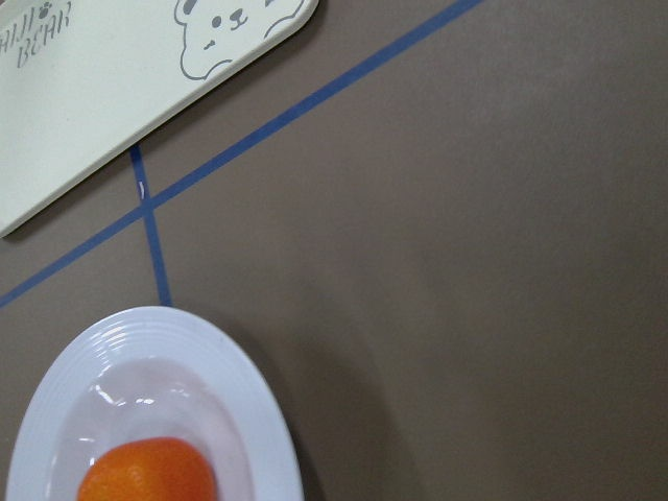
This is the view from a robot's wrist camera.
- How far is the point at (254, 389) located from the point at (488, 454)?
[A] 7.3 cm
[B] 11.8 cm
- B
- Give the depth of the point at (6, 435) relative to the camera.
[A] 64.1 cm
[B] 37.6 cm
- B
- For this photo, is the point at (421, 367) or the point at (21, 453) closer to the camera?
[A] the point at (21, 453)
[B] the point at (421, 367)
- B
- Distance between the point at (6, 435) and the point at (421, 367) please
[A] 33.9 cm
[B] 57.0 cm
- A
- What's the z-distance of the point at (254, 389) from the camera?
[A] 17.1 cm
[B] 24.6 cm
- B
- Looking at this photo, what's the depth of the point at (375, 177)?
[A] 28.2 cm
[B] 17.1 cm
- A
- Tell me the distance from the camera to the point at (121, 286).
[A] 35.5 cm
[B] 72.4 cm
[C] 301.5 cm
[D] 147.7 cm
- A
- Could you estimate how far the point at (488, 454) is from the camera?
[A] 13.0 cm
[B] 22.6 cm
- B
